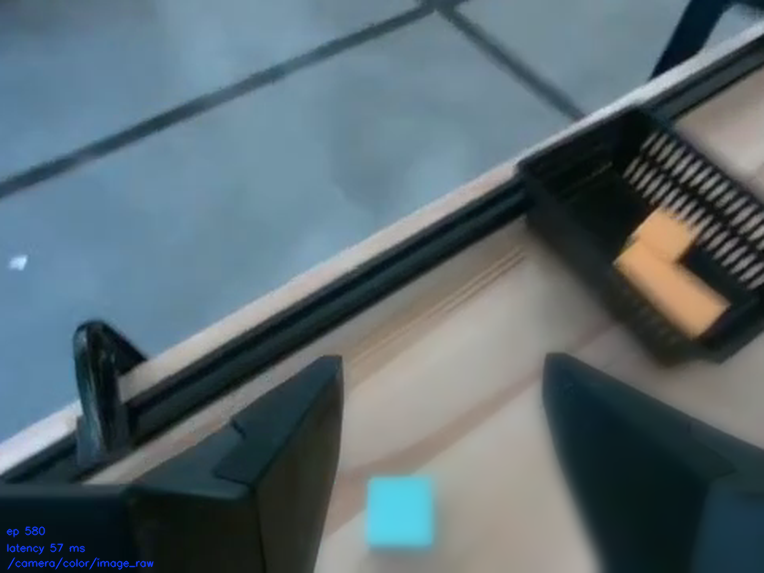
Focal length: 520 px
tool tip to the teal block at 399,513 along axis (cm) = 9
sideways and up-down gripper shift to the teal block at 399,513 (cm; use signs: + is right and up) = -1, -12
